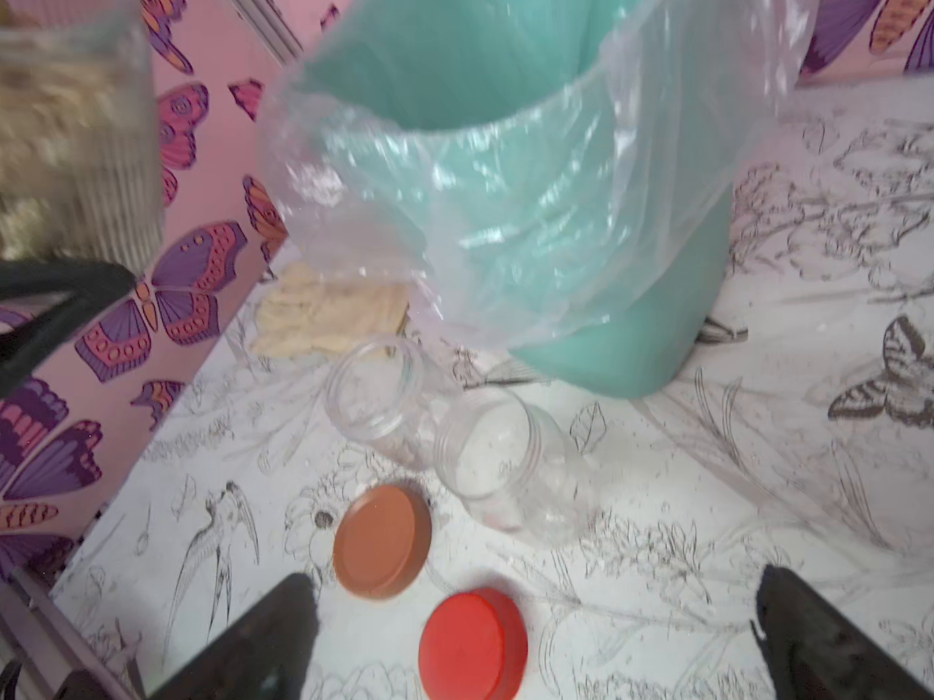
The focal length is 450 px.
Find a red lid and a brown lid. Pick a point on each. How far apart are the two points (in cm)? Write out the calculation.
Red lid: at (471, 651), depth ≈ 29.5 cm
Brown lid: at (383, 538), depth ≈ 37.0 cm
Difference across the image ≈ 9.0 cm
Depth difference = 37.0 - 29.5 = 7.5 cm
Straight-line distance = √(difference across the image² + depth difference²) = √(9.0² + 7.5²) = 11.7 cm
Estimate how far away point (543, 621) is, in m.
0.316
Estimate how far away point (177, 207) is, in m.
0.634
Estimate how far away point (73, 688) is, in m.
0.419
